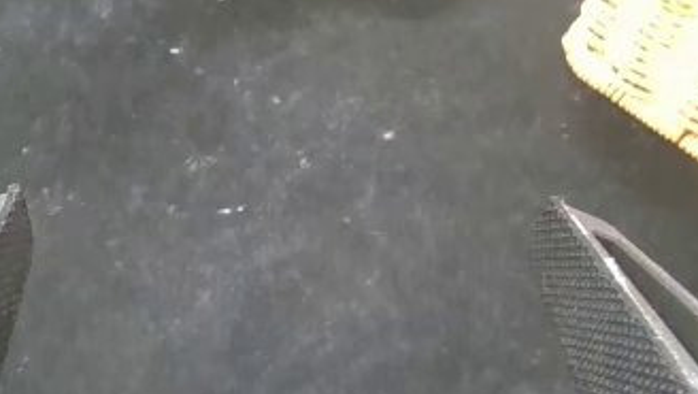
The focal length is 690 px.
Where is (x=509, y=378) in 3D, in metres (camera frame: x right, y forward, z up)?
(0.053, 0.239, -0.061)

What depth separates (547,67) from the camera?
316 millimetres

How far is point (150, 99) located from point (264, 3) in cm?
7.8

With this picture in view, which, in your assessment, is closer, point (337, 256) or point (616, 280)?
point (616, 280)

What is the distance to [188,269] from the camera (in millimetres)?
269

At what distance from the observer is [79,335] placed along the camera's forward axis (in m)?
0.254

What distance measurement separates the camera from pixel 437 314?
253 millimetres

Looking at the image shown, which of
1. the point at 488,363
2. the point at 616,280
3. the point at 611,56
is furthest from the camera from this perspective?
the point at 611,56

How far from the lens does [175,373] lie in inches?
9.61

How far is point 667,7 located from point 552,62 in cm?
6.1

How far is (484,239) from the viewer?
0.885 feet

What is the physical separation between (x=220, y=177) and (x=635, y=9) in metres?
0.168

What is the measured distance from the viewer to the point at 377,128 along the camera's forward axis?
30.3 centimetres

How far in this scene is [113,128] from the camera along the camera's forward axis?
31.3cm

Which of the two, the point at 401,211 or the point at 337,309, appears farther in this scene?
the point at 401,211

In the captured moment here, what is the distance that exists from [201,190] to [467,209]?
0.355ft

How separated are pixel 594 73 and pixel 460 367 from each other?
0.139 meters

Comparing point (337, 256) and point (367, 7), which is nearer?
point (337, 256)

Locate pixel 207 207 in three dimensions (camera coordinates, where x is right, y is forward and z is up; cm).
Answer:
(-5.9, 28.5, -0.4)

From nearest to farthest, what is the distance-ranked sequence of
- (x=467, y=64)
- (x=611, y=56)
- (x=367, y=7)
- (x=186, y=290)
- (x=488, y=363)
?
(x=488, y=363)
(x=186, y=290)
(x=611, y=56)
(x=467, y=64)
(x=367, y=7)

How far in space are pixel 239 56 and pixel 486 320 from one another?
0.561 feet

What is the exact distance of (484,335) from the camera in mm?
248

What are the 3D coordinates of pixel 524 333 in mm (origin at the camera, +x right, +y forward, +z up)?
(59, 248, -47)
